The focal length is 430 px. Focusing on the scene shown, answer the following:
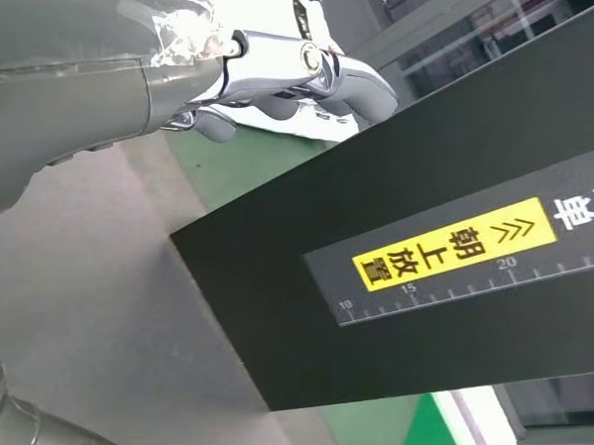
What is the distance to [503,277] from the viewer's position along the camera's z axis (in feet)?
0.586

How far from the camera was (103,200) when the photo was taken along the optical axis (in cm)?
23.0

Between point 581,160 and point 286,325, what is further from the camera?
point 286,325

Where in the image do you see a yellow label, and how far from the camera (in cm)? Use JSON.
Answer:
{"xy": [448, 246], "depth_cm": 18.4}

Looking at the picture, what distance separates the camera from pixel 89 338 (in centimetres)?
19.8

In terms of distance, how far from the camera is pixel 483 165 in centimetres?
16.8

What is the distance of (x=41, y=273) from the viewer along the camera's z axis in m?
0.190

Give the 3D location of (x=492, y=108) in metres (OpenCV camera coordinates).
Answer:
(0.072, -0.042, 0.161)

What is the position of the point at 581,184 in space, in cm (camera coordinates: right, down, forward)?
(10.2, -1.3, 15.6)

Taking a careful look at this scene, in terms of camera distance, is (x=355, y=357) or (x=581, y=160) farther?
(x=355, y=357)

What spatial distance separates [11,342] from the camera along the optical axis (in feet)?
0.563

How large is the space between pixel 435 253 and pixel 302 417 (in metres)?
0.168

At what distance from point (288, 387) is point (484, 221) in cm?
15.2

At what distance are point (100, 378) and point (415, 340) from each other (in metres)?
0.150

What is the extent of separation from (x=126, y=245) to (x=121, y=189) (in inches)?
1.33

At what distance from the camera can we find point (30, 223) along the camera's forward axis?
0.634ft

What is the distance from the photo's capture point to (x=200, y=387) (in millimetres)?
238
